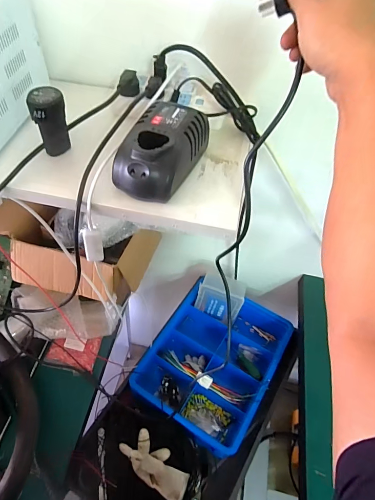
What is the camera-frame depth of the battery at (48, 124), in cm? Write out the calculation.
Edges: (42, 86), (56, 156)
Actual size parallel to the image plane ≈ 10.2 cm
Size in the image = √((56 − 42)² + (156 − 86)²) = 71 px
Focal length ≈ 310 px
Depth = focal length × actual size / size in the image = 310 × 10.2 / 71 = 44.5 cm
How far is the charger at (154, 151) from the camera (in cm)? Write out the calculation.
Edges: (191, 107), (130, 197)
Actual size parallel to the image plane ≈ 14.3 cm
Size in the image = √((191 − 130)² + (197 − 107)²) = 109 px
Depth = focal length × actual size / size in the image = 310 × 14.3 / 109 = 40.7 cm
